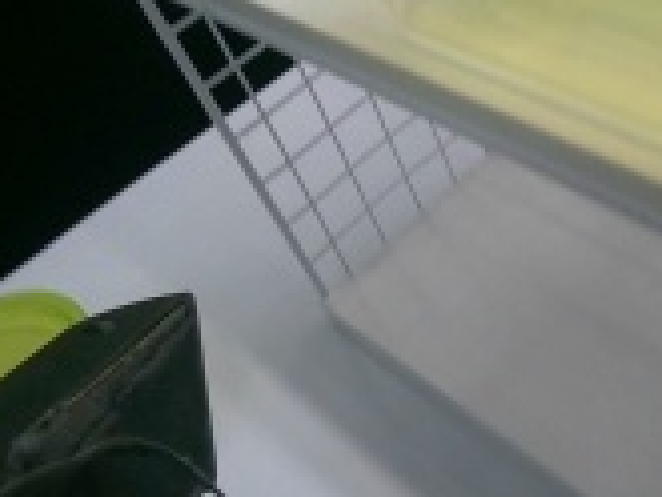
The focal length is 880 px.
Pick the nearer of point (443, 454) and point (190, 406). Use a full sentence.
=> From the camera's viewpoint, the closer of point (443, 454) and point (190, 406) is point (190, 406).
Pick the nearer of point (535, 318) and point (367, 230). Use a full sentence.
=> From the camera's viewpoint, the closer of point (535, 318) and point (367, 230) is point (535, 318).
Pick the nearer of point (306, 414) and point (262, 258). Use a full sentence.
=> From the camera's viewpoint, the closer of point (306, 414) and point (262, 258) is point (306, 414).
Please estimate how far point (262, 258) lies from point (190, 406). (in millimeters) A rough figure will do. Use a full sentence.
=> In the real scene, point (262, 258) and point (190, 406) are separated by 405 millimeters, point to point.
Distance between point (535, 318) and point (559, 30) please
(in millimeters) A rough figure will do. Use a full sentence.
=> Between point (535, 318) and point (559, 30), the distance is 211 millimeters.
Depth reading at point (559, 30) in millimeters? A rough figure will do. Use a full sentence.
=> By my estimate, point (559, 30) is 181 millimeters from the camera.
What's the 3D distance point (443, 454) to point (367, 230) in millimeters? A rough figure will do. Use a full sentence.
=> The straight-line distance between point (443, 454) and point (367, 230) is 149 millimeters.
